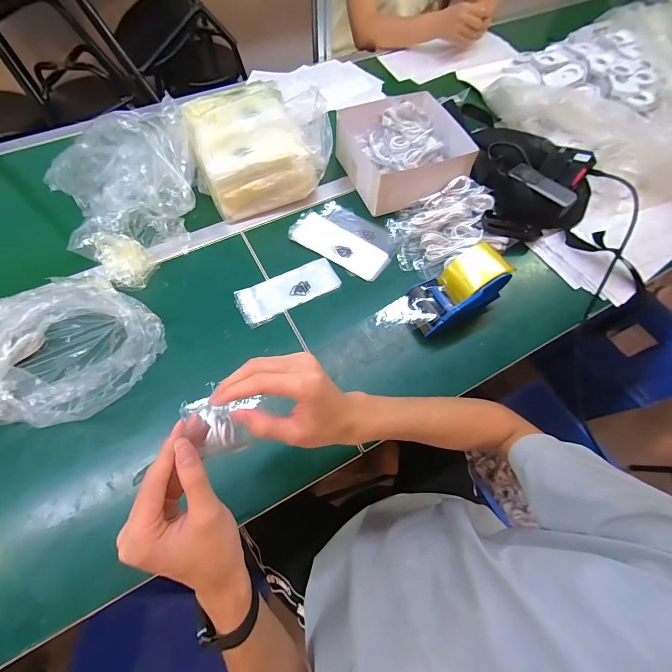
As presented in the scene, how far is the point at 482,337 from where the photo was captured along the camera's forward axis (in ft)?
1.676

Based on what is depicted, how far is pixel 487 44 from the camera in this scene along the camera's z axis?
97.2cm

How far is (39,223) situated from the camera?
1.816 metres

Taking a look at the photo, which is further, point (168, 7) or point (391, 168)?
point (168, 7)

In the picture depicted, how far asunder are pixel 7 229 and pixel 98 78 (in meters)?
1.166

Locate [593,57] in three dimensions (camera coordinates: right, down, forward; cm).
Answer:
(59.4, -64.2, 72.7)

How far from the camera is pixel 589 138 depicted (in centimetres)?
67.7

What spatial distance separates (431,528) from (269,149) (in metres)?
0.629

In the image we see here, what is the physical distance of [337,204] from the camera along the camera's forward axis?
2.022 ft

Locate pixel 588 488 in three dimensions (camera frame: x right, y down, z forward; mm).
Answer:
(231, 140, 290)

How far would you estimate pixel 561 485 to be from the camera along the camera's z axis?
305 millimetres

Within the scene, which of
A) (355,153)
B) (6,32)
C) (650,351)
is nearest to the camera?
(355,153)

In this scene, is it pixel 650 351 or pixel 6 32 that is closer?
pixel 650 351

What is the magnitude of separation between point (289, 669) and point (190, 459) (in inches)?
10.34

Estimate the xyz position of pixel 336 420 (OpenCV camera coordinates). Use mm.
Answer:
(0, 80, 298)

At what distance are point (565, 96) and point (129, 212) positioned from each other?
93.0cm

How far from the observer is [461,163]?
0.606 meters

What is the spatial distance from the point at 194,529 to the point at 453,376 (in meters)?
0.387

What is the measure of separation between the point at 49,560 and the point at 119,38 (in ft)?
5.621

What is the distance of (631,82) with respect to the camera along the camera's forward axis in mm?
705

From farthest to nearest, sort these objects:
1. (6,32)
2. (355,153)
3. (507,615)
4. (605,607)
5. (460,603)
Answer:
(6,32) > (355,153) > (460,603) > (507,615) > (605,607)

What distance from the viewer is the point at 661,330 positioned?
913 millimetres

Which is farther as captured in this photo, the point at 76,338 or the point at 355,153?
the point at 355,153
